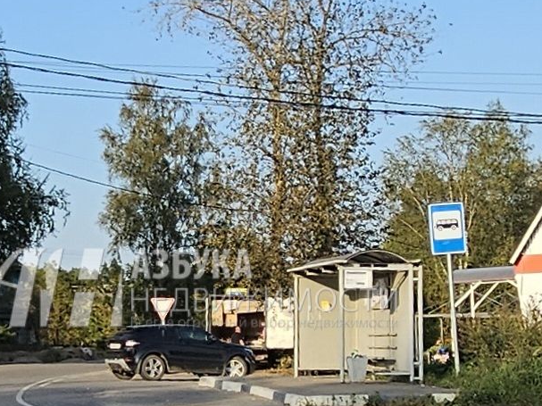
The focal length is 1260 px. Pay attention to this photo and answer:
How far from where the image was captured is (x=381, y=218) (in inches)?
1508

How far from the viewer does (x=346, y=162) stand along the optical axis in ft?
122

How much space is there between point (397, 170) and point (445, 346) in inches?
1209

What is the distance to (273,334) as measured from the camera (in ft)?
122

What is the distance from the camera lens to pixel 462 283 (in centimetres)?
3812

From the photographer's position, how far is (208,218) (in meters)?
38.6

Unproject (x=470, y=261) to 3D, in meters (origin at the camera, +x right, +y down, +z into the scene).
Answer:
(9.40, 2.82, 60.56)

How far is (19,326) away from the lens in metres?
61.9

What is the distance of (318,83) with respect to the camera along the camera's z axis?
37.4m

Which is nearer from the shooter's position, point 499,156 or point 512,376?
point 512,376

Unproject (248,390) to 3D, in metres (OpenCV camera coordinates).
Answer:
(-0.51, 4.29, 28.72)

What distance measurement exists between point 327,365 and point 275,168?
25.5 ft

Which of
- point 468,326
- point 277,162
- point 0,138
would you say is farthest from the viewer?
point 0,138

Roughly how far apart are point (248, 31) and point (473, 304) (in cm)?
1071

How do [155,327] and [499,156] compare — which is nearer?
[155,327]

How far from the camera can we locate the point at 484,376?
22075mm

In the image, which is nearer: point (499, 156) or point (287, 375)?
point (287, 375)

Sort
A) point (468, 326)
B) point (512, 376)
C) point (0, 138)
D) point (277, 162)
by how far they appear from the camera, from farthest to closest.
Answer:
point (0, 138) > point (277, 162) > point (468, 326) > point (512, 376)

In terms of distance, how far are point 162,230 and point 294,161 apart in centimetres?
2848

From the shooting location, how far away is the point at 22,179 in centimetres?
5558

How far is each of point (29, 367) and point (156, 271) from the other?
1793cm

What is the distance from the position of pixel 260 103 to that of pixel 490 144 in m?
28.0

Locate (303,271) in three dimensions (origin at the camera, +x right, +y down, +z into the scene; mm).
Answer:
(782, 1695, 31078)
